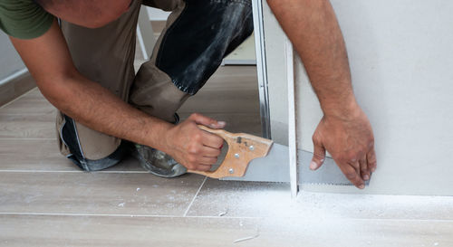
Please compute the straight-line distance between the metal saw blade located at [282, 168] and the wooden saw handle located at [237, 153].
13.6 centimetres.
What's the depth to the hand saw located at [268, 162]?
188.1 centimetres.
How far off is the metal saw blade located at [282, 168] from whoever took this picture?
189.7 centimetres.
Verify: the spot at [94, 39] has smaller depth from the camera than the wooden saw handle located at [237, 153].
No.
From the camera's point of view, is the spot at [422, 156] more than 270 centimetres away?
No.
